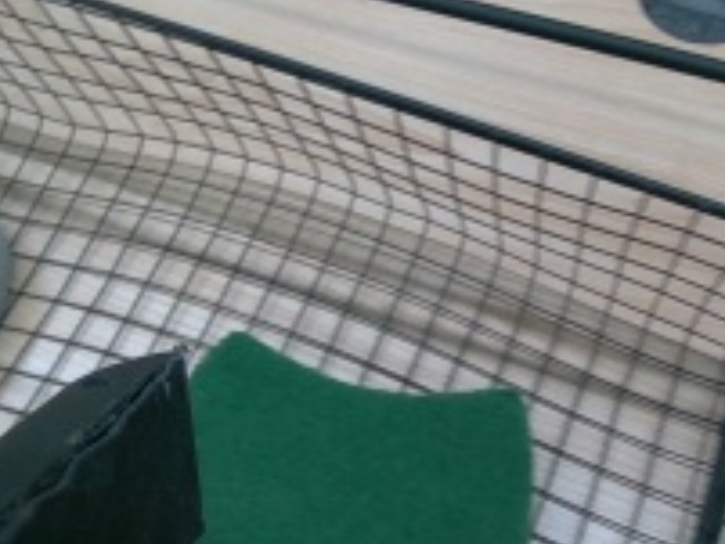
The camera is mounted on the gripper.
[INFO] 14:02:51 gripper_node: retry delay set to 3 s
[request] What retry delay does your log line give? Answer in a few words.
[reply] 3 s
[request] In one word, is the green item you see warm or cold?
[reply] Unknown
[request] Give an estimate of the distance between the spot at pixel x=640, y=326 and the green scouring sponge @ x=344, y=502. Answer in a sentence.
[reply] The distance is about 0.107 m.
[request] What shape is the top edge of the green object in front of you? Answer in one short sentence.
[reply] Its top edge curves inward, dipping between two raised corners.
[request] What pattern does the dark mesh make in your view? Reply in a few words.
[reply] A criss-cross grid
